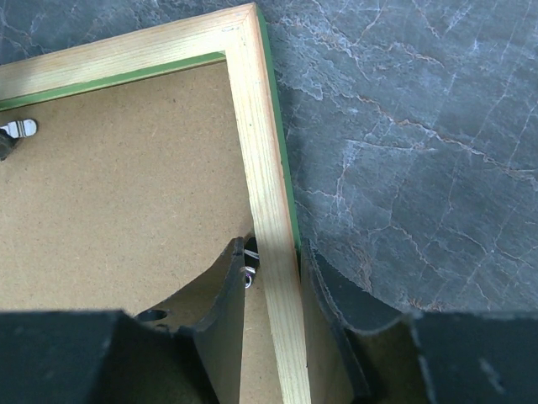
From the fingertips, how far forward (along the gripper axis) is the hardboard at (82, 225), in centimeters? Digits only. 1.5
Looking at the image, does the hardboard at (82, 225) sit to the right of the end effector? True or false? false
